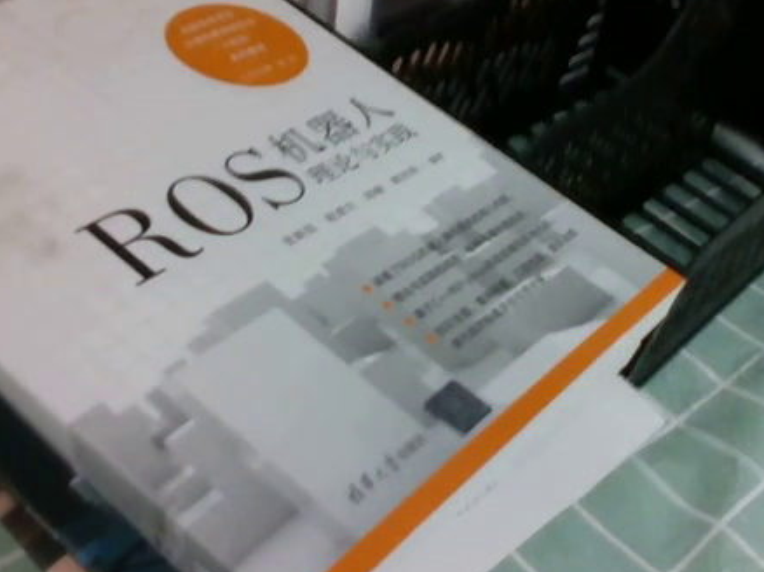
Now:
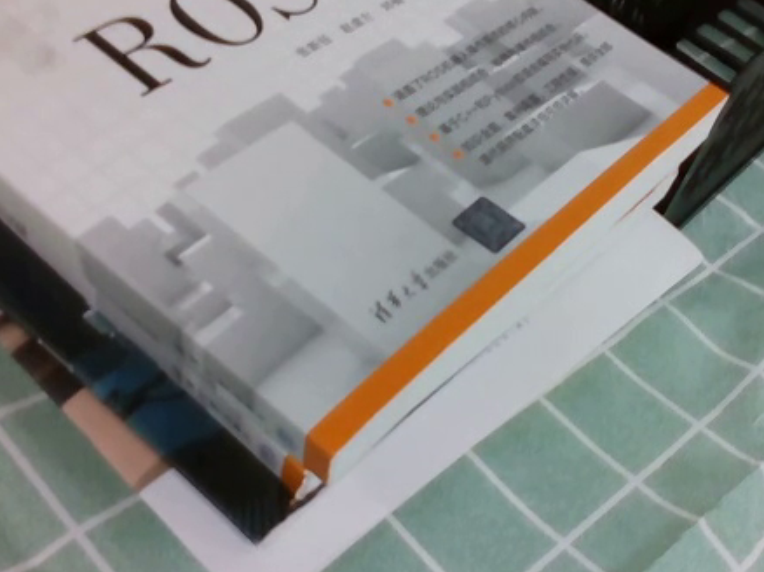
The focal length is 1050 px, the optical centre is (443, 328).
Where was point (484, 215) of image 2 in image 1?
[453, 398]
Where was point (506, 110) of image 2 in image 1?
[477, 295]
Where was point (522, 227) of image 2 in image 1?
[489, 410]
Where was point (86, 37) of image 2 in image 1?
[87, 228]
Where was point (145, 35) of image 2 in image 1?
[143, 226]
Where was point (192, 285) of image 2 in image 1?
[176, 468]
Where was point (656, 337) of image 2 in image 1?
[623, 490]
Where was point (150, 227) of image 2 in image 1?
[139, 412]
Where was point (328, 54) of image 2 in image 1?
[313, 242]
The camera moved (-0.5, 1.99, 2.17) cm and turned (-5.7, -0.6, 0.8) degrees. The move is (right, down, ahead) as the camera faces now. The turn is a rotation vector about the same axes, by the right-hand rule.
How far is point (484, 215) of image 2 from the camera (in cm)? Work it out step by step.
Match in image 1: (453, 398)
Lens distortion: small
With the camera's turn undone = (453, 398) rotated by (5.7, 0.6, -0.8) degrees = (464, 293)
Shift in y = 293 - 215 = 78 px
Pixels from centre = 293 - 328 = -35 px
Depth = (focal length × move down - pixels from centre × move ahead) / shift = (1050 × 1.99 - (-35) × 2.17) / 78 = (2089.5 - (-75.95)) / 78 = 2165.45 / 78 = 27.8 cm
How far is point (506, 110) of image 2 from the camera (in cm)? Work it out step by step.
Match in image 1: (477, 295)
Lens distortion: small
With the camera's turn undone = (477, 295) rotated by (5.7, 0.6, -0.8) degrees = (487, 189)
Shift in y = 189 - 110 = 79 px
Pixels from centre = 189 - 328 = -139 px
Depth = (focal length × move down - pixels from centre × move ahead) / shift = (1050 × 1.99 - (-139) × 2.17) / 79 = (2089.5 - (-301.63)) / 79 = 2391.13 / 79 = 30.3 cm
